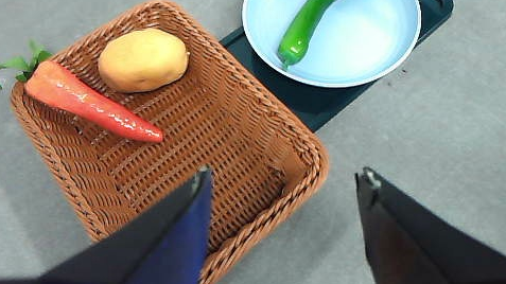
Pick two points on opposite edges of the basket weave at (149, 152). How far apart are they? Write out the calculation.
Actual size ≈ 19.6 cm
Edges: (79, 216), (242, 68)
Size in the image = √((242 - 79)² + (216 - 68)²) = 220 px
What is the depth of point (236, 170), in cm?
47.2
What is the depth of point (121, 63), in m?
0.49
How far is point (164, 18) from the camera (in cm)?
53.3
